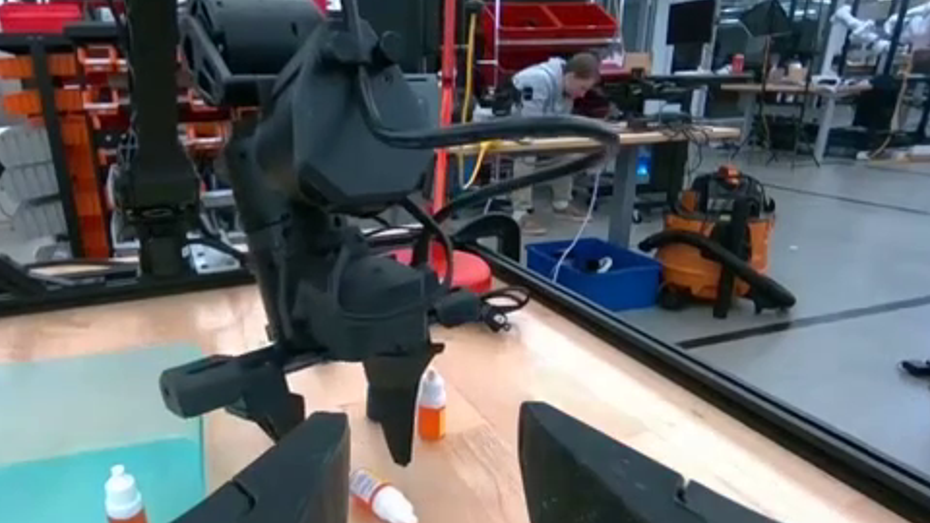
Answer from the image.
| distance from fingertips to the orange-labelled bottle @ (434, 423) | 0.314 m |
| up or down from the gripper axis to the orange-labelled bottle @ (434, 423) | down |
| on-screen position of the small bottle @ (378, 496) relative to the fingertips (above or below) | below |
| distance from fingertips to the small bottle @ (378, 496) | 0.251 m |
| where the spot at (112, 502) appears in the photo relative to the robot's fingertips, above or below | below |
